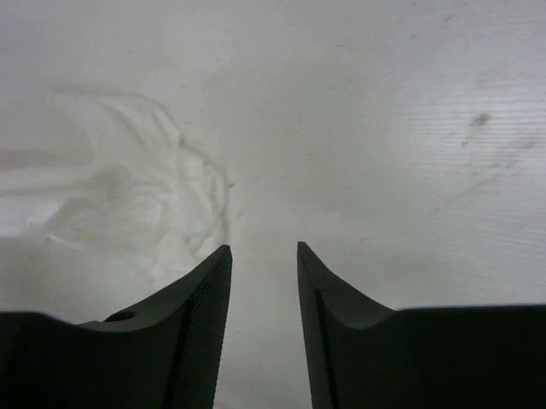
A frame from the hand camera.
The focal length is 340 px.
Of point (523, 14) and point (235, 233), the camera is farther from point (235, 233).
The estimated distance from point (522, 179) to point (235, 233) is 0.219 meters.
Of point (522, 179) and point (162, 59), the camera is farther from point (162, 59).
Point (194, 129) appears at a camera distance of 0.316 meters.
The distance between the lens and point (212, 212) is 0.312 meters.
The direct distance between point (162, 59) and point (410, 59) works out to 0.231 meters.
